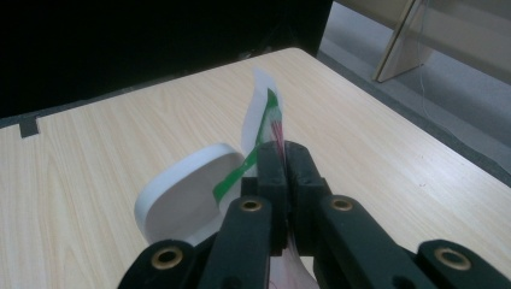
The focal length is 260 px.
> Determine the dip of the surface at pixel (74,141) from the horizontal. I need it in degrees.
0°.
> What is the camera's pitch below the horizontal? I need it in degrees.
47°.
